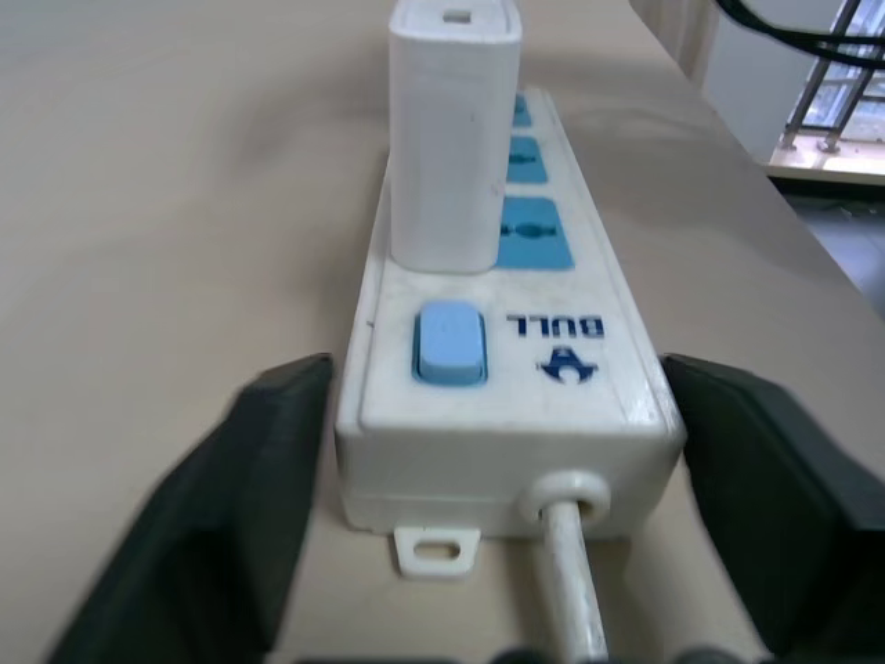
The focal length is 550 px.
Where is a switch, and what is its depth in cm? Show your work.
Pixel: (450, 343)
Opposite edges: (414, 343), (484, 343)
Span in pixels = 484 - 414 = 70 px
Actual span ≈ 1.3 cm
Depth = focal length × actual span / span in pixels = 550 × 1.3 / 70 = 10.2 cm
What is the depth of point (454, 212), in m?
0.108
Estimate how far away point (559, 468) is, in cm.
9.2
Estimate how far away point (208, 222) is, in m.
0.180
